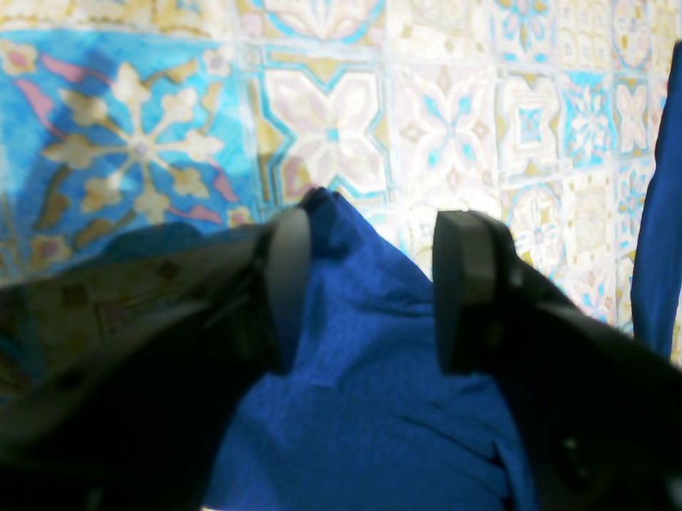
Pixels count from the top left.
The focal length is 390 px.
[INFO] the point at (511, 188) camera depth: 0.285 m
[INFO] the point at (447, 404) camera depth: 0.244 m
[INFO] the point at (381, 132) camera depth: 0.226 m
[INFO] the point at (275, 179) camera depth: 0.197 m
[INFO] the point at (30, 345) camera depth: 0.157 m
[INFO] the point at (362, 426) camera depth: 0.222 m
